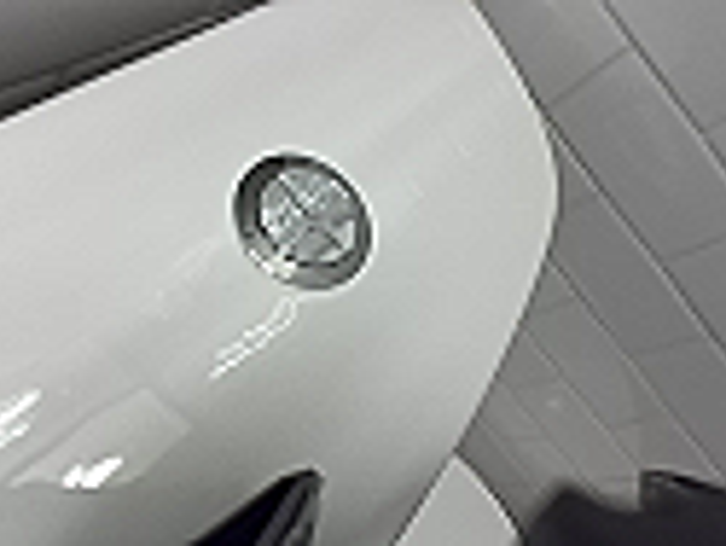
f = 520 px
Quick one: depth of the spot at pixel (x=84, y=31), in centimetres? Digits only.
27.8
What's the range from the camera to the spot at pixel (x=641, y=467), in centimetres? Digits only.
53.0
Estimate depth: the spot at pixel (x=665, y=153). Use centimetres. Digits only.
34.9
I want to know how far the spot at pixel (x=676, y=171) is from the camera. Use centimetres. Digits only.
35.1
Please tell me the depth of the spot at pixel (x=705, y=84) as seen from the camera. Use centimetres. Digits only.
31.5
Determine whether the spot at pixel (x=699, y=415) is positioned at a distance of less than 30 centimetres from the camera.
no
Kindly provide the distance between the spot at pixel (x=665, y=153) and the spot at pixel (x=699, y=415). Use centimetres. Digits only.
25.2
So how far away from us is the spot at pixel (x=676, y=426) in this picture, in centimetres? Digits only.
47.2
